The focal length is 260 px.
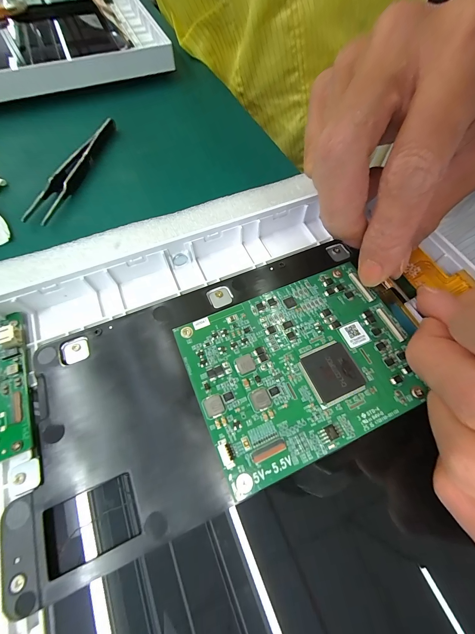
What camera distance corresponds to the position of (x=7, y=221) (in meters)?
0.172

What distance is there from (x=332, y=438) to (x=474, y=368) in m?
0.050

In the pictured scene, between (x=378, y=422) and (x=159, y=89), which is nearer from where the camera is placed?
(x=378, y=422)

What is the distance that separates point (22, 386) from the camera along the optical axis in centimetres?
11.0

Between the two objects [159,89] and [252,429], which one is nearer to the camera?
[252,429]

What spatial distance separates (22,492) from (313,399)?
112 millimetres

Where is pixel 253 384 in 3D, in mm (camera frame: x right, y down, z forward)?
(7, 27, 106)

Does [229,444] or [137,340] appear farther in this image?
[137,340]

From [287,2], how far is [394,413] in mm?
340

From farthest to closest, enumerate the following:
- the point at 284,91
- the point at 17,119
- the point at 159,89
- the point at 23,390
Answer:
the point at 284,91, the point at 159,89, the point at 17,119, the point at 23,390

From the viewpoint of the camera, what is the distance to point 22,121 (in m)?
0.222

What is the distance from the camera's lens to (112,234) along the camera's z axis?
0.157m

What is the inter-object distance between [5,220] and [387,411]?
242 millimetres

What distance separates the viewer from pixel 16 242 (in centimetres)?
16.6

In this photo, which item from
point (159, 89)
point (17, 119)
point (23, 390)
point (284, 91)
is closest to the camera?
point (23, 390)

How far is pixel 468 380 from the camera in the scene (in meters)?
0.072

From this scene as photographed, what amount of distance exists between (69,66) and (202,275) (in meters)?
0.243

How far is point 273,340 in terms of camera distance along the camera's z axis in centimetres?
11.4

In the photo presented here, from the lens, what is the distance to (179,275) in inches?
5.71

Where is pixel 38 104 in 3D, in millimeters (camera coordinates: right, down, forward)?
(-176, -188, 232)

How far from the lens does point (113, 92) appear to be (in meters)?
0.249

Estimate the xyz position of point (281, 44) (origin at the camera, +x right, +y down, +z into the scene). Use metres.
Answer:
(0.043, -0.264, 0.254)

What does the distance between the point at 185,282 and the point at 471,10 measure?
140mm
